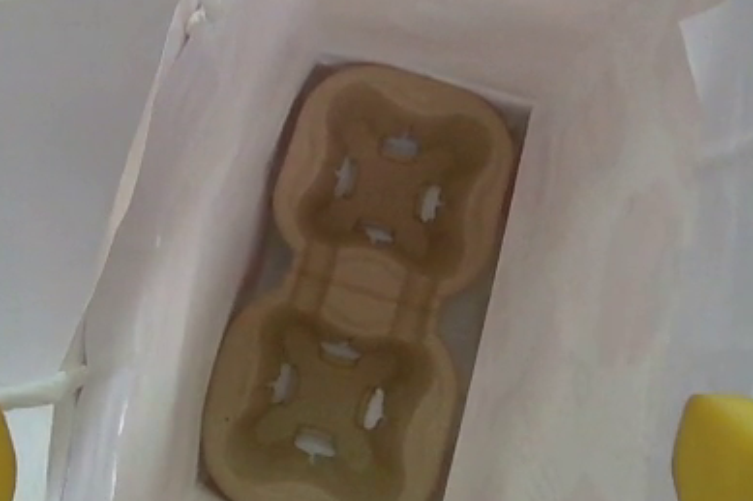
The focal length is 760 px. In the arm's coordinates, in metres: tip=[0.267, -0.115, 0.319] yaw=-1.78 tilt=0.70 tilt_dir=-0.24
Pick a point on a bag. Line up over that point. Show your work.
Bag: at (620, 175)
Spot straight below the gripper: (330, 372)
Error right in the image ≈ 0.093 m
Error up in the image ≈ 0.063 m
Image right, in the arm's axes = (cos(yaw), sin(yaw)) = (cos(-1.78), sin(-1.78)) = (-0.208, -0.978)
Image up, in the arm's axes = (-sin(yaw), cos(yaw)) = (0.978, -0.208)
Move = error right × image right + error up × image up = 0.093 × (-0.208, -0.978) + 0.063 × (0.978, -0.208) = (0.042, -0.104) m
Goal = tip + move = (0.267, -0.115) + (0.042, -0.104) = (0.309, -0.219) m
Length of the move = √(0.042² + (-0.104)²) = 0.112 m
Lined up before moving (within 0.02 m)? 0.112 ≥ 0.02, so no
